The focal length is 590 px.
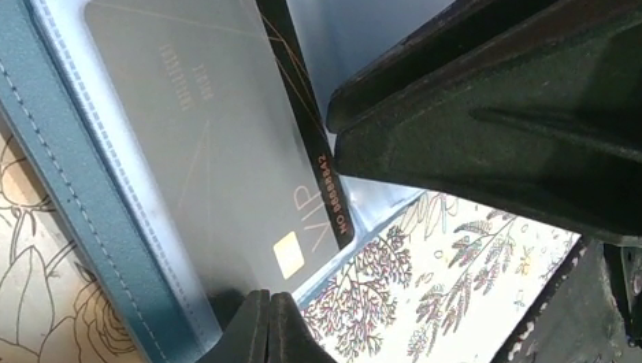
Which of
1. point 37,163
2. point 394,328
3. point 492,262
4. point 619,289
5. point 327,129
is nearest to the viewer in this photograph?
point 37,163

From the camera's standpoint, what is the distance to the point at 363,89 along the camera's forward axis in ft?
0.517

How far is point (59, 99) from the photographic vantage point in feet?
0.363

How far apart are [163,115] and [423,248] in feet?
0.391

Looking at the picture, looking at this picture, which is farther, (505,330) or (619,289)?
(619,289)

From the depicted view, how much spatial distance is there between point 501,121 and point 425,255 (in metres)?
0.084

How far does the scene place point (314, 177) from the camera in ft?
0.526

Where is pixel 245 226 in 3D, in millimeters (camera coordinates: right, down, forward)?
(-19, 11, 144)

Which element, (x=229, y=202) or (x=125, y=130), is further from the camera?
(x=229, y=202)

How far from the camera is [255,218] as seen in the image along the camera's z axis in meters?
0.146

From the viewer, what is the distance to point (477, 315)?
9.52 inches

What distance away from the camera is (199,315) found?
0.134 meters

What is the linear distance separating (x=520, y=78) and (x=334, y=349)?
9.5 cm

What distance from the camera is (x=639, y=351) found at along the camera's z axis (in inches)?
14.77

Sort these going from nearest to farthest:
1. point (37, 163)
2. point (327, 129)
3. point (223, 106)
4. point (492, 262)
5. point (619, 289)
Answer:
point (37, 163) < point (223, 106) < point (327, 129) < point (492, 262) < point (619, 289)

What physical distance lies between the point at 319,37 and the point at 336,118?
0.072 ft

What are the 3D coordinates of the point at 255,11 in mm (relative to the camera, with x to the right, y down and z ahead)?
(-16, -41, 145)

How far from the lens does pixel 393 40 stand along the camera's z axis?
180mm

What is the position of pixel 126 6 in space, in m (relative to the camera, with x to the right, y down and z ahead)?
(-0.040, -0.035, 0.120)

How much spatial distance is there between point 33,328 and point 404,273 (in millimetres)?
127

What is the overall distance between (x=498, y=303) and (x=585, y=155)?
4.65 inches

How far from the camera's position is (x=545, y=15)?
13.4 cm

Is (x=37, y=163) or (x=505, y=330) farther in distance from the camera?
(x=505, y=330)
